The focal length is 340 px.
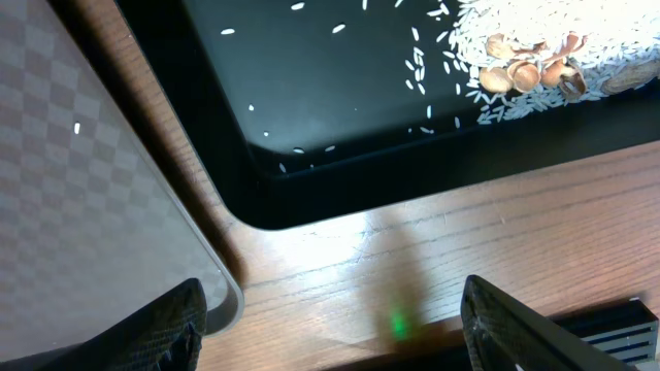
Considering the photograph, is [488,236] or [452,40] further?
[488,236]

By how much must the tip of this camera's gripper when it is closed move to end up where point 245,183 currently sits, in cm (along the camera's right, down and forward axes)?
(-4.6, -3.5, 9.6)

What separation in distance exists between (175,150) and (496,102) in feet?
0.619

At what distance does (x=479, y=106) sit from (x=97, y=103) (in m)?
0.212

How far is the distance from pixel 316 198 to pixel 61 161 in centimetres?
15.7

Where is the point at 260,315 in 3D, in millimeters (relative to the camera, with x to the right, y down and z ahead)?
(-56, 112, 283)

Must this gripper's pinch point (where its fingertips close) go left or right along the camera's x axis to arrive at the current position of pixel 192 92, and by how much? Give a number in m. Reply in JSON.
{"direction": "left", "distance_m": 0.063}

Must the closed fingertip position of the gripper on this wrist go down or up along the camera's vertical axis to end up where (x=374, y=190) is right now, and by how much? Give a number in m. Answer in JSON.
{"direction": "up", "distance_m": 0.032}

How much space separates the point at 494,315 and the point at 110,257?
25.7 centimetres

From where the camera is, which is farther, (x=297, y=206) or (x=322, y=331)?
(x=322, y=331)

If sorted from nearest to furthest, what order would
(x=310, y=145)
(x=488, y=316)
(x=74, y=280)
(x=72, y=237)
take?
(x=488, y=316), (x=310, y=145), (x=72, y=237), (x=74, y=280)

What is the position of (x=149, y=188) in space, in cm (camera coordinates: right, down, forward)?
(-11.3, 0.3, 21.2)

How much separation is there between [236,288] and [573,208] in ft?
0.797

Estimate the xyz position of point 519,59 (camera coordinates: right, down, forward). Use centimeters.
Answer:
(9.9, -6.4, 17.0)

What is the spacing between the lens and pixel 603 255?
254 mm

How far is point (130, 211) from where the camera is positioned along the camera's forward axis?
0.724ft

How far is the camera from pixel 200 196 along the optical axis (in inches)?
8.67

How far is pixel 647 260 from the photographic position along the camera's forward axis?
0.257m

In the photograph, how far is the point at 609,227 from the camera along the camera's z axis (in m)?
0.239

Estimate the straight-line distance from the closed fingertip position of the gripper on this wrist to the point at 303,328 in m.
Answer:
0.217

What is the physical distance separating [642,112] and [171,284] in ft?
1.036

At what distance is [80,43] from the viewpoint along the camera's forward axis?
0.170m

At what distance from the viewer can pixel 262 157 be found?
201 millimetres

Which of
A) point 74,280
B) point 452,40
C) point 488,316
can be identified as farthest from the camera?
point 74,280

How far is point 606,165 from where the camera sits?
213mm

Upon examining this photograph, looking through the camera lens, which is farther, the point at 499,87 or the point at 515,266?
the point at 515,266

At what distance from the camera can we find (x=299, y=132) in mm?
194
